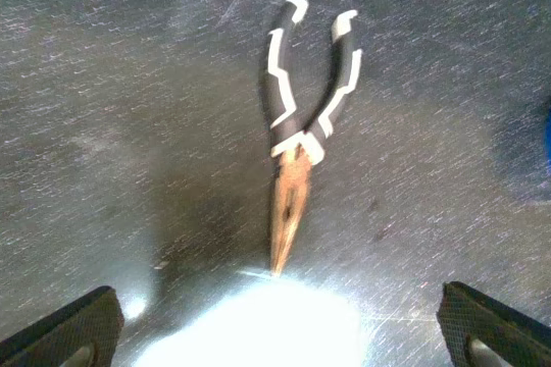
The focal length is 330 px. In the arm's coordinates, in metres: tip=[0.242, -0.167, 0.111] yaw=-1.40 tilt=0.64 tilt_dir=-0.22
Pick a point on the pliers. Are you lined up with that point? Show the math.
Pliers: at (292, 177)
Spot straight below the gripper: (236, 263)
Error right in the picture ~ 0.029 m
Error up in the picture ~ 0.050 m
Picture right, in the arm's axes = (cos(yaw), sin(yaw)) = (cos(-1.40), sin(-1.40)) = (0.170, -0.985)
Picture up, in the arm's axes = (-sin(yaw), cos(yaw)) = (0.985, 0.170)
Move = error right * picture right + error up * picture up = 0.029 * (0.170, -0.985) + 0.050 * (0.985, 0.170) = (0.054, -0.020) m
Target = tip + move = (0.242, -0.167) + (0.054, -0.020) = (0.296, -0.187) m
Length of the move = sqrt(0.054**2 + (-0.020)**2) = 0.058 m
Lined up (within 0.02 m)? 0.058 >= 0.02, so no
